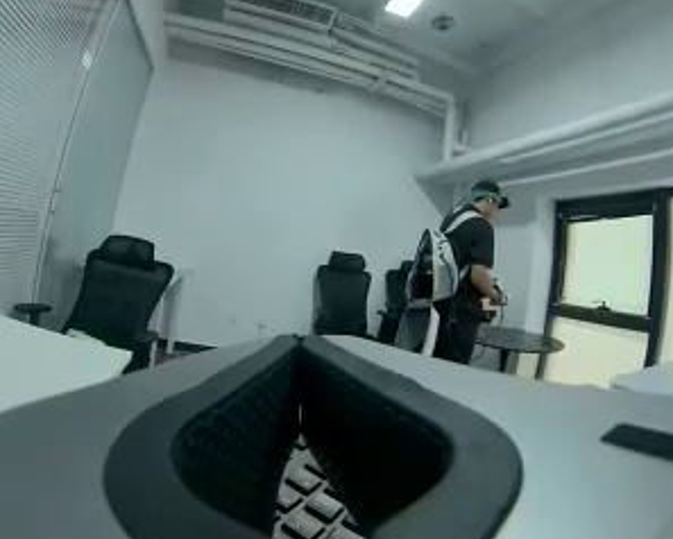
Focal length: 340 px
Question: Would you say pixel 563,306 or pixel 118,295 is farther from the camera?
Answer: pixel 563,306

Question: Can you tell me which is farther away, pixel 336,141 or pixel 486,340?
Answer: pixel 336,141

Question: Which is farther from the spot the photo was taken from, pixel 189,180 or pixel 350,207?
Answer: pixel 350,207

